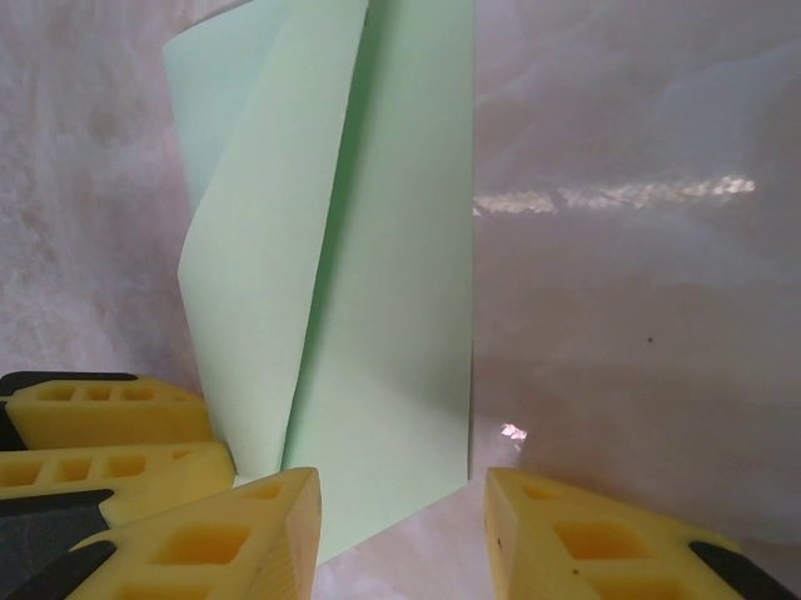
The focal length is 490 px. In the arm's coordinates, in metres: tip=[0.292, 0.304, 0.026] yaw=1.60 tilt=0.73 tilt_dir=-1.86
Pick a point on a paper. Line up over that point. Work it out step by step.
Paper: pixel (377, 388)
Where the gripper would land: (453, 455)
Gap right in the image ≈ -0.022 m
Gap up in the image ≈ 0.010 m
Image right, in the arm's axes = (cos(yaw), sin(yaw)) = (cos(1.60), sin(1.60)) = (-0.029, 1.000)
Image up, in the arm's axes = (-sin(yaw), cos(yaw)) = (-1.000, -0.029)
Move = gap right · image right + gap up · image up = -0.022 · (-0.029, 1.000) + 0.010 · (-1.000, -0.029) = (-0.009, -0.022) m
Goal = tip + move = (0.292, 0.304) + (-0.009, -0.022) = (0.283, 0.282) m
Distance to move = √((-0.009)² + (-0.022)²) = 0.024 m
Lined up before moving (within 0.02 m)? 0.024 ≥ 0.02, so no
